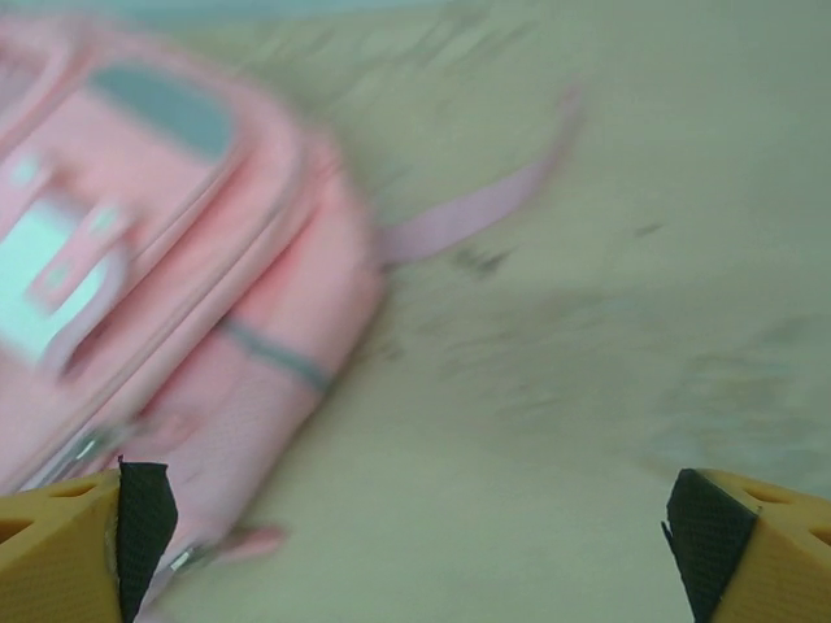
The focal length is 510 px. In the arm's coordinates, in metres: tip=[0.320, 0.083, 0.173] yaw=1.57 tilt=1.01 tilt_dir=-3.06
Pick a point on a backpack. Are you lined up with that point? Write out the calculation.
Backpack: pixel (195, 253)
Where the gripper would land if it went straight down: (474, 570)
Error right in the picture ≈ -0.118 m
Error up in the picture ≈ 0.130 m
Picture right, in the arm's axes = (cos(yaw), sin(yaw)) = (cos(1.57), sin(1.57)) = (0.001, 1.000)
Picture up, in the arm's axes = (-sin(yaw), cos(yaw)) = (-1.000, 0.001)
Move = error right × picture right + error up × picture up = -0.118 × (0.001, 1.000) + 0.130 × (-1.000, 0.001) = (-0.130, -0.118) m
Target = tip + move = (0.320, 0.083) + (-0.130, -0.118) = (0.190, -0.035) m
Length of the move = √((-0.130)² + (-0.118)²) = 0.176 m
Lined up (within 0.02 m)? 0.176 ≥ 0.02, so no
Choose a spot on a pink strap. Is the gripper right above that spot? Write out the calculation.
Pink strap: pixel (422, 236)
Where the gripper would land if it went straight down: (474, 570)
Error right in the picture ≈ -0.020 m
Error up in the picture ≈ 0.187 m
Picture right, in the arm's axes = (cos(yaw), sin(yaw)) = (cos(1.57), sin(1.57)) = (0.001, 1.000)
Picture up, in the arm's axes = (-sin(yaw), cos(yaw)) = (-1.000, 0.001)
Move = error right × picture right + error up × picture up = -0.020 × (0.001, 1.000) + 0.187 × (-1.000, 0.001) = (-0.187, -0.020) m
Target = tip + move = (0.320, 0.083) + (-0.187, -0.020) = (0.133, 0.063) m
Length of the move = √((-0.187)² + (-0.020)²) = 0.188 m
Lined up (within 0.02 m)? 0.188 ≥ 0.02, so no
